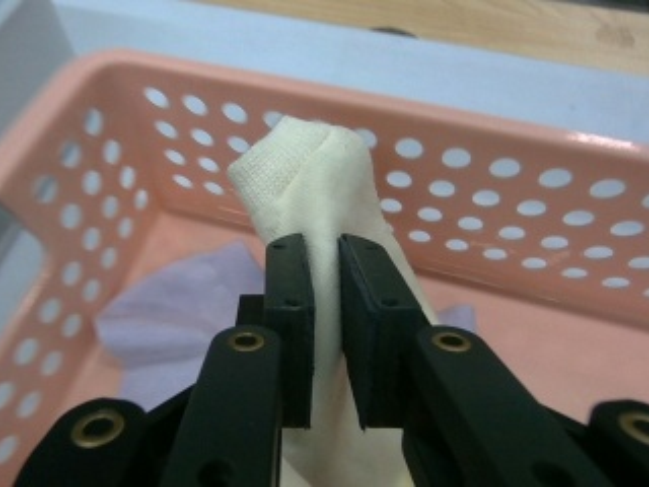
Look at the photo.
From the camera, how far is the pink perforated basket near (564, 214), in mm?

153 mm

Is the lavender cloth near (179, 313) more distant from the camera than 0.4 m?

No

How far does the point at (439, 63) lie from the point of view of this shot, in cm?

26.9 cm

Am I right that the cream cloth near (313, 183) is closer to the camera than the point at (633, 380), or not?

Yes

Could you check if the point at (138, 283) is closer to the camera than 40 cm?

Yes

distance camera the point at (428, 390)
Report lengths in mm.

66 mm

